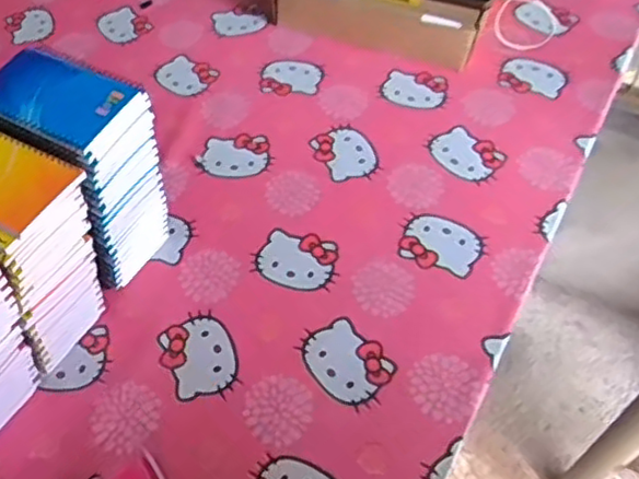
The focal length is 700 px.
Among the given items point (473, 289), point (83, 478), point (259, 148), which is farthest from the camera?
point (259, 148)

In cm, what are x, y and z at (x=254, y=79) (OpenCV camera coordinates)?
(-9.2, -21.8, 94.7)

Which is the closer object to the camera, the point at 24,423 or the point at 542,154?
the point at 24,423

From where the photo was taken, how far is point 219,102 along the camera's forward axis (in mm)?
905

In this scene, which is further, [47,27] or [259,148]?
[47,27]

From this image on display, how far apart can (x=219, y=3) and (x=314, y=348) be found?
603 millimetres

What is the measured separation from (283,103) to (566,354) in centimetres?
119.3

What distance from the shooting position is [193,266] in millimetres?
748

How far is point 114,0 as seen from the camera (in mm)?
1056

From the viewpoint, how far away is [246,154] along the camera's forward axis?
2.814 ft

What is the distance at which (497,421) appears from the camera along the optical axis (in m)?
1.723

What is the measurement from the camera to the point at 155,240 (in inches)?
29.48

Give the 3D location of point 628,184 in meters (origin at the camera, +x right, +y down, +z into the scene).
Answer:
(0.658, -0.126, 1.700)

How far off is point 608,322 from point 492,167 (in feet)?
3.956

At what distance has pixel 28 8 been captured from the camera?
1018mm

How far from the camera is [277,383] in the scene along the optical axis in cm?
67.6

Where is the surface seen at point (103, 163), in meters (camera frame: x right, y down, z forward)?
(-0.185, -0.065, 0.575)

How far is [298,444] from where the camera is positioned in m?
0.641

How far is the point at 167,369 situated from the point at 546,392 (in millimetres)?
1320

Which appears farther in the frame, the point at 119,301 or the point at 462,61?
the point at 462,61

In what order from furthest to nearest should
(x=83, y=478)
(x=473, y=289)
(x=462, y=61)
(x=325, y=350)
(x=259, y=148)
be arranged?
(x=462, y=61) > (x=259, y=148) > (x=473, y=289) > (x=325, y=350) > (x=83, y=478)

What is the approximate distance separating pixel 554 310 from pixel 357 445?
1.375 meters

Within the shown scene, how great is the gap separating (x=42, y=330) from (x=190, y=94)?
43.2 centimetres
